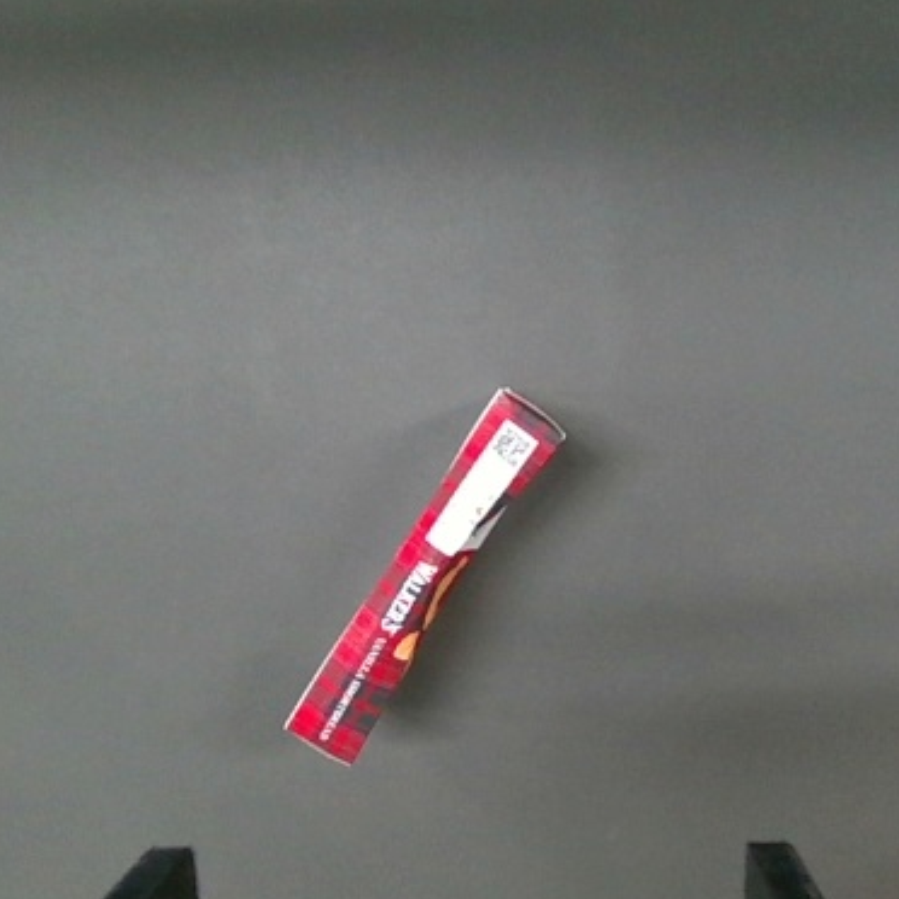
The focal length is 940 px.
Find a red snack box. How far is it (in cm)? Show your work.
Position in the image: (426, 578)
Edge pixels: (314, 746), (536, 406)
Size in the image = √((536 - 314)² + (746 - 406)²) = 406 px
Real size ≈ 21.7 cm
Distance from the camera = focal length · real size / size in the image = 940 · 21.7 / 406 = 50.2 cm
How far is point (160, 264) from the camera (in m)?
0.534
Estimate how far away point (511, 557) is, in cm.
56.3
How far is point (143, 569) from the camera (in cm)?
56.2
